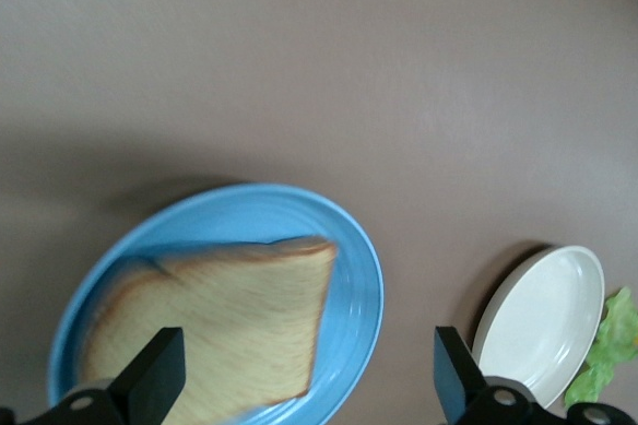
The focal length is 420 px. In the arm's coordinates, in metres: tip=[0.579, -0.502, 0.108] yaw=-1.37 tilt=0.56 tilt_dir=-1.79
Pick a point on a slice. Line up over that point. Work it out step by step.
Slice: pixel (245, 302)
Going straight down, the gripper lands at: (231, 234)
Gap right in the image ≈ 0.000 m
Gap up in the image ≈ -0.037 m
Image right, in the arm's axes = (cos(yaw), sin(yaw)) = (cos(-1.37), sin(-1.37)) = (0.199, -0.980)
Image up, in the arm's axes = (-sin(yaw), cos(yaw)) = (0.980, 0.199)
Move = gap right · image right + gap up · image up = 0.000 · (0.199, -0.980) + (-0.037) · (0.980, 0.199) = (-0.036, -0.007) m
Target = tip + move = (0.579, -0.502) + (-0.036, -0.007) = (0.543, -0.509) m
Length of the move = √((-0.036)² + (-0.007)²) = 0.037 m
Lined up to begin with (within 0.02 m)? 0.037 ≥ 0.02, so no
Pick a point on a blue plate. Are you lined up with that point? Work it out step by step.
Blue plate: pixel (264, 213)
Going straight down, the gripper lands at: (231, 234)
Gap right in the image ≈ 0.021 m
Gap up in the image ≈ 0.010 m
Image right, in the arm's axes = (cos(yaw), sin(yaw)) = (cos(-1.37), sin(-1.37)) = (0.199, -0.980)
Image up, in the arm's axes = (-sin(yaw), cos(yaw)) = (0.980, 0.199)
Move = gap right · image right + gap up · image up = 0.021 · (0.199, -0.980) + 0.010 · (0.980, 0.199) = (0.014, -0.019) m
Target = tip + move = (0.579, -0.502) + (0.014, -0.019) = (0.593, -0.521) m
Length of the move = √(0.014² + (-0.019)²) = 0.024 m
Lined up (within 0.02 m)? 0.024 ≥ 0.02, so no
